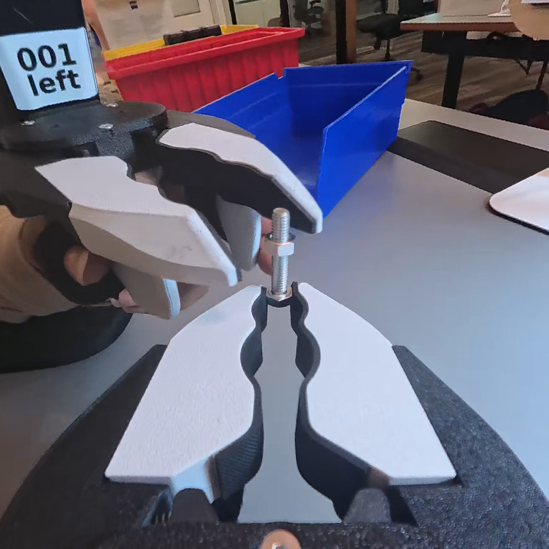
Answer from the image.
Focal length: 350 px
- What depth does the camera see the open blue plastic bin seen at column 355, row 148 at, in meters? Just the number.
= 0.425
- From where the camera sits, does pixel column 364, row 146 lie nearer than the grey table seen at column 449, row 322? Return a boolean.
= False
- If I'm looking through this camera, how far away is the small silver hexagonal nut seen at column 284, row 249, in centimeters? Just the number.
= 11.4
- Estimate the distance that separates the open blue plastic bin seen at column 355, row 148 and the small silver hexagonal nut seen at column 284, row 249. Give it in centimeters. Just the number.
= 35.2
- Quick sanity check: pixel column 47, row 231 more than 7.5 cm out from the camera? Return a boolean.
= True
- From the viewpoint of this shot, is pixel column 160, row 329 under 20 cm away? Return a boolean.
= False
